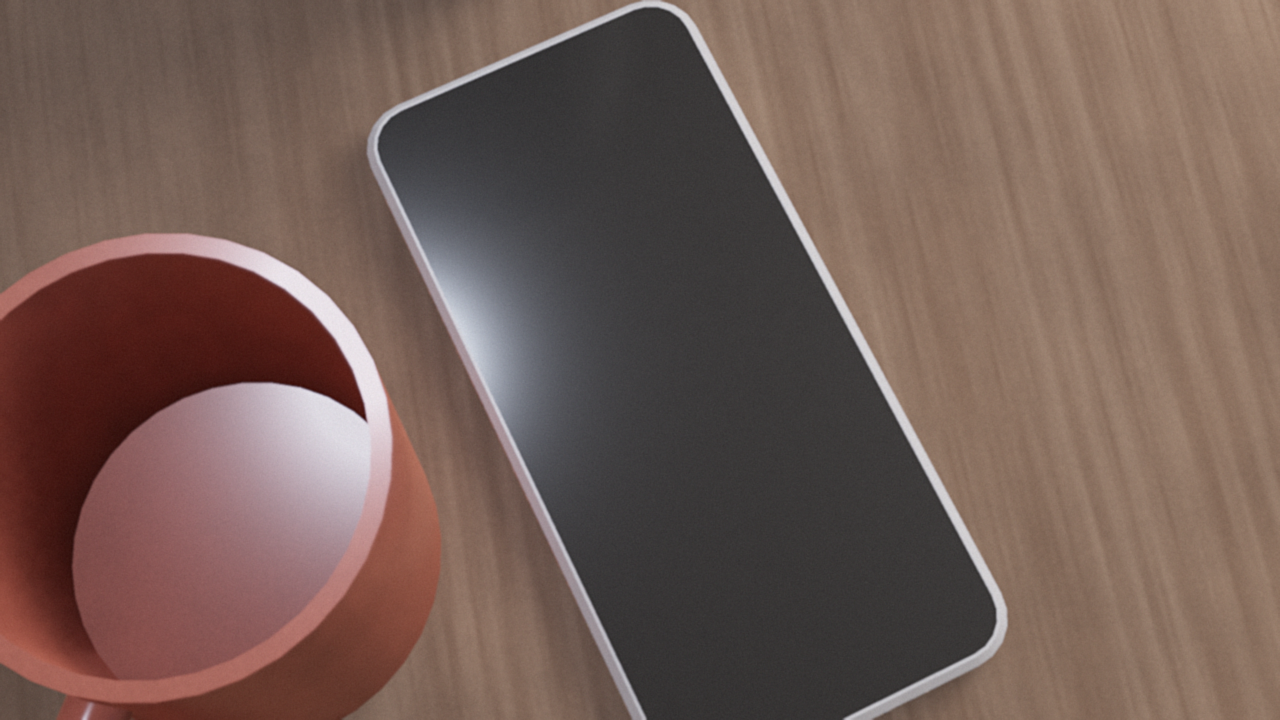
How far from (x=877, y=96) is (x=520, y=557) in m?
0.114

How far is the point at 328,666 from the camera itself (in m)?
0.286

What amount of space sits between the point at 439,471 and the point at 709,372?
53 mm

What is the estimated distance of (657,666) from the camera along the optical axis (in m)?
0.326

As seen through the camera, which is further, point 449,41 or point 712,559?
point 449,41

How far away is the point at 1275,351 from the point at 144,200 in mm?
217

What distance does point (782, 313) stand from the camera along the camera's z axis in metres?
0.345

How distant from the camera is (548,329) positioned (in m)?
0.343

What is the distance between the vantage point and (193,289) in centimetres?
29.1

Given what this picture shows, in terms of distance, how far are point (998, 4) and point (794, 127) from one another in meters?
0.049

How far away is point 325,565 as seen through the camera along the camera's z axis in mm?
335

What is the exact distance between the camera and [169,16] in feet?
1.211

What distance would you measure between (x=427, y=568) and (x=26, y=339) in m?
0.079

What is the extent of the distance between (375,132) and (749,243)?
7.4 cm

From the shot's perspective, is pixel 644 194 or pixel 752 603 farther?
pixel 644 194

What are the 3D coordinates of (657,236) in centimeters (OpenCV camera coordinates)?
(0.3, -2.3, 34.8)

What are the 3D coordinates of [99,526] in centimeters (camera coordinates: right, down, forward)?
(-9.7, 3.0, 33.6)

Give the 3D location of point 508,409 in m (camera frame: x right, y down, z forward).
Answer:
(-0.024, 0.009, 0.339)

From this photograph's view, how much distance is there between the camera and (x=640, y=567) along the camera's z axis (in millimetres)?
331

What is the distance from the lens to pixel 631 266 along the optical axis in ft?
1.138
